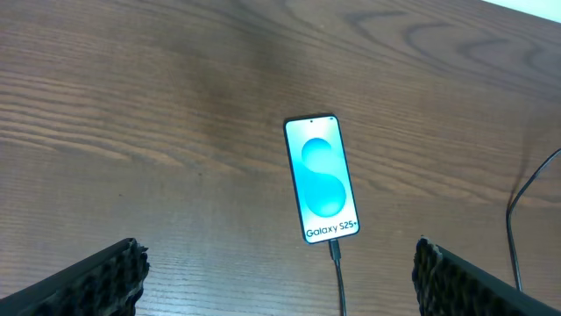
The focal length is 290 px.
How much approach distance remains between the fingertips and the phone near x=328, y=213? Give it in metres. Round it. 0.22 m or so.
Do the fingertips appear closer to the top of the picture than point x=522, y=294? Yes.
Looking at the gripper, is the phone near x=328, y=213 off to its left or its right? It's right for the phone near x=328, y=213.
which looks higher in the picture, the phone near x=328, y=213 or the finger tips In the picture, the phone near x=328, y=213 appears higher than the finger tips.
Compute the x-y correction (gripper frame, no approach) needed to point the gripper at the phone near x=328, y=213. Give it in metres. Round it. The gripper should go 0.06 m to the right and 0.15 m down.
